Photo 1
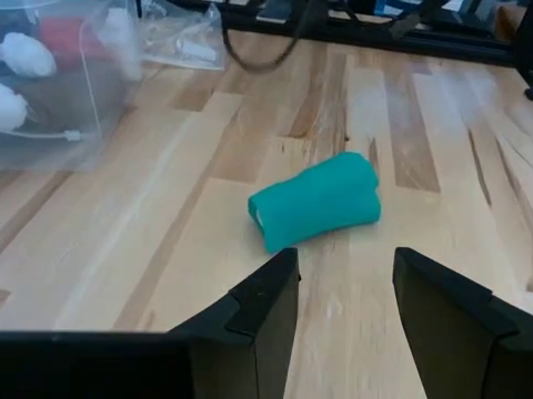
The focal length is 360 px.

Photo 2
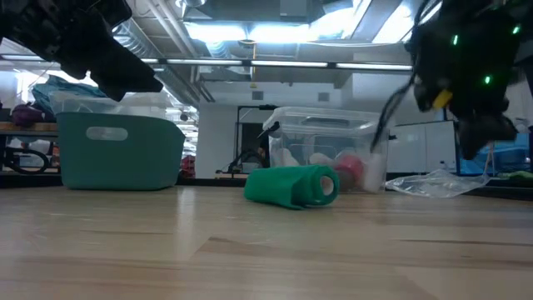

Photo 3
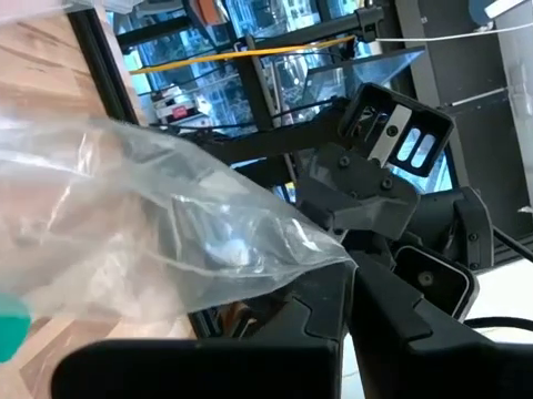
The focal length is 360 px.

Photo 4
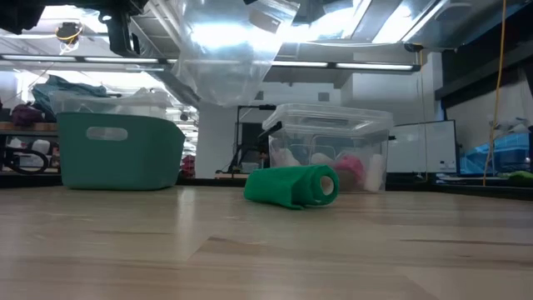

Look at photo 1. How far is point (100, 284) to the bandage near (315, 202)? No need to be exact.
17cm

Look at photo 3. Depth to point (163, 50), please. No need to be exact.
322cm

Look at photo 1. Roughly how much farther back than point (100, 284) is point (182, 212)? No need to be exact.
6cm

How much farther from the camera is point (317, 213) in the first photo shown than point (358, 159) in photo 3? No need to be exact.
11cm

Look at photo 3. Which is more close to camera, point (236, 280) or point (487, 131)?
Point (236, 280)

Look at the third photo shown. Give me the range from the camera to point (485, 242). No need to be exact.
25cm

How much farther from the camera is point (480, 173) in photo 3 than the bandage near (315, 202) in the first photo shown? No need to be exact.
338cm

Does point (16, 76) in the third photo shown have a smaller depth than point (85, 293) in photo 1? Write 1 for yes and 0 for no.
0

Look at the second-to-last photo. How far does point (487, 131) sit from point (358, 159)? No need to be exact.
418cm

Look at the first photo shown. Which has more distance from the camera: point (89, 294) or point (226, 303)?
Point (89, 294)

